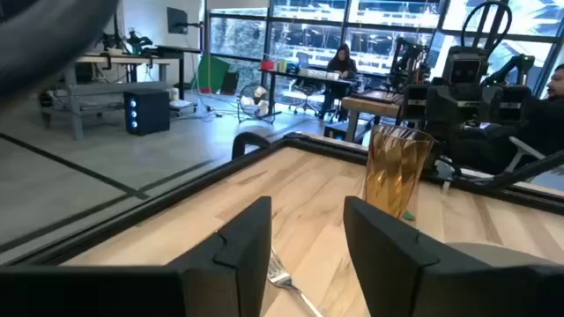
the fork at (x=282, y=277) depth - 0.33m
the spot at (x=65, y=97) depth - 3.38m
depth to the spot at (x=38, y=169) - 2.37m
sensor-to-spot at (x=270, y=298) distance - 0.30m
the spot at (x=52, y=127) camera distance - 3.40m
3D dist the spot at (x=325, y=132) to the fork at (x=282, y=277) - 2.59m
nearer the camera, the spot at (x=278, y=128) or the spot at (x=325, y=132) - The spot at (x=325, y=132)
